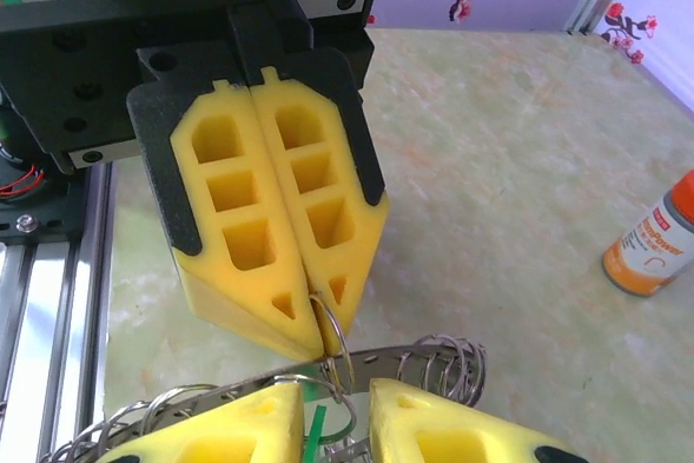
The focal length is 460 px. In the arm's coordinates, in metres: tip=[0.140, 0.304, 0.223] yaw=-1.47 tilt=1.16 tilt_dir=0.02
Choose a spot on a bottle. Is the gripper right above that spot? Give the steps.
Bottle: at (661, 245)
Where the gripper would land: below the picture
Offset right in the picture ≈ 0.288 m
Offset up in the picture ≈ 0.183 m
Picture right, in the arm's axes = (cos(yaw), sin(yaw)) = (cos(-1.47), sin(-1.47)) = (0.101, -0.995)
Picture up, in the arm's axes = (-sin(yaw), cos(yaw)) = (0.995, 0.101)
Move = offset right * picture right + offset up * picture up = 0.288 * (0.101, -0.995) + 0.183 * (0.995, 0.101) = (0.211, -0.268) m
Target = tip + move = (0.140, 0.304) + (0.211, -0.268) = (0.351, 0.036) m
Distance to move = sqrt(0.211^2 + (-0.268)^2) = 0.341 m
Lined up (within 0.02 m)? 0.341 >= 0.02, so no
